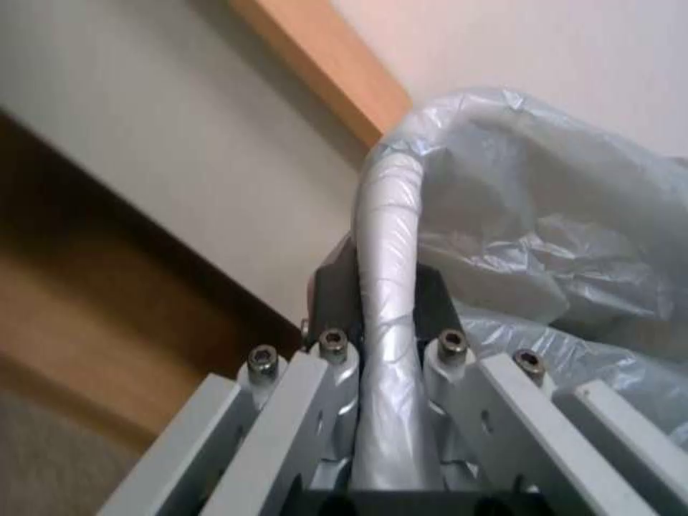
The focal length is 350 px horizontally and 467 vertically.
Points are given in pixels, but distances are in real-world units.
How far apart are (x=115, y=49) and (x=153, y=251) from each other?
36.2 cm

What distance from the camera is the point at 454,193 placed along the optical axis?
0.142m

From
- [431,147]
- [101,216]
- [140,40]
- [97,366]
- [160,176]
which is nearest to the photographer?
[431,147]

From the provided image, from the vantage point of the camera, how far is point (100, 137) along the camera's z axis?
245 millimetres

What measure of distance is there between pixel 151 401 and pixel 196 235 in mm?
233

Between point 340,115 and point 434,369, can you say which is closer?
point 434,369

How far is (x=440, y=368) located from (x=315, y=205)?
0.624 feet

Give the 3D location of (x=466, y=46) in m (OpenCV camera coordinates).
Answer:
(0.184, -0.238, 0.521)

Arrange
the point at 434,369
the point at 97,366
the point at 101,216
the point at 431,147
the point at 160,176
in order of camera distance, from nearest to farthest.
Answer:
the point at 434,369
the point at 431,147
the point at 160,176
the point at 97,366
the point at 101,216

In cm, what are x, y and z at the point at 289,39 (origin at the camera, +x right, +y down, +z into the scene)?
(-3.3, -9.7, 20.6)

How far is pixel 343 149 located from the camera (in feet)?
0.820

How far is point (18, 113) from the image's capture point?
238 mm

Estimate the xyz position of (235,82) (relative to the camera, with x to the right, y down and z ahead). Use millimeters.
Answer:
(-73, -87, 230)

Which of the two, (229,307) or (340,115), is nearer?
(340,115)

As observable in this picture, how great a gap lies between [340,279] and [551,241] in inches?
4.28

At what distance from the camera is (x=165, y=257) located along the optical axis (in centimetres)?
54.6

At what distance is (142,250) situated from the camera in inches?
20.60

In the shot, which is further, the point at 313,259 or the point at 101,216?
the point at 101,216

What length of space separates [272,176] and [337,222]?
0.057 meters

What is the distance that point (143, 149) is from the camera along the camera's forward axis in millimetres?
249

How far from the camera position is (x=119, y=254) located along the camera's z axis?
0.493 metres

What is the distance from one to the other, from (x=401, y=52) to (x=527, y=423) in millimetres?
524

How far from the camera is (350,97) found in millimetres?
221
